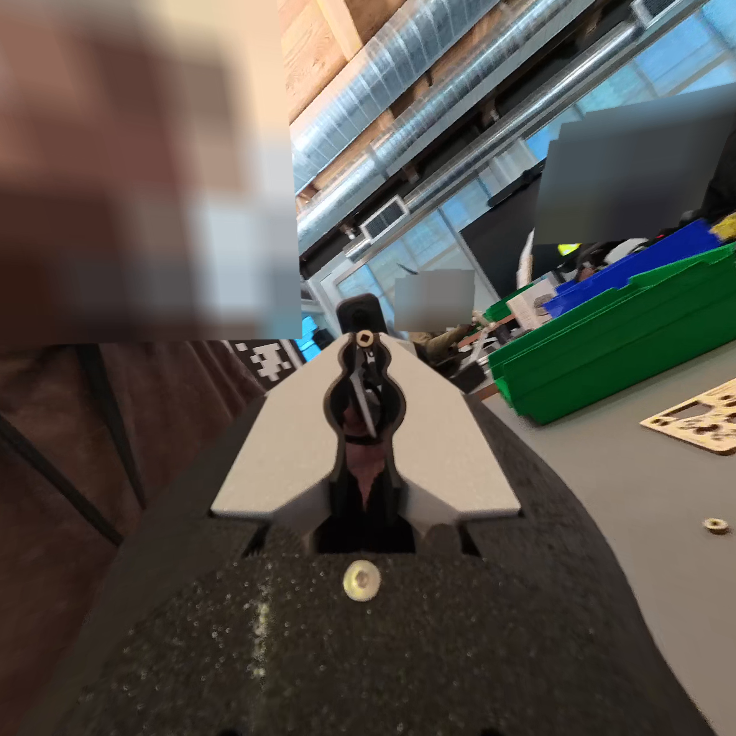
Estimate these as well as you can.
Measured from the camera, point (231, 522) is 2.4 inches away.
The z-distance from the camera to point (413, 388) is 3.9 inches.
The difference in camera distance, point (595, 79) minus point (332, 549), is 149.2 inches.
Between point (392, 124) and point (12, 593), the more distant from the lens is point (392, 124).
From the viewpoint of this photo, point (535, 391) is 16.6 inches away.
Measured point to point, point (332, 549) and point (12, 593) are 7.5 inches apart.
